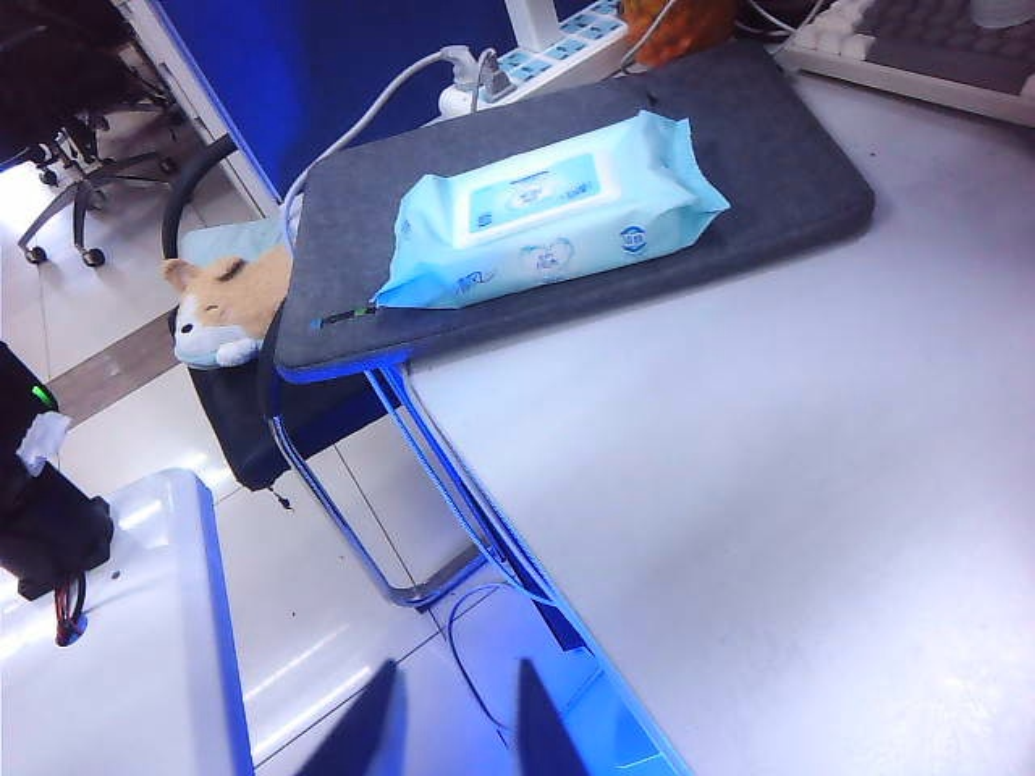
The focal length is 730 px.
What's the camera depth reading for the keyboard at (922, 49)?
~528 millimeters
Quick one: depth of the pale blue wipes pack at (608, 198)?
~465 millimeters
How far does the pale blue wipes pack at (608, 198) extend at its longest?
~214 millimeters
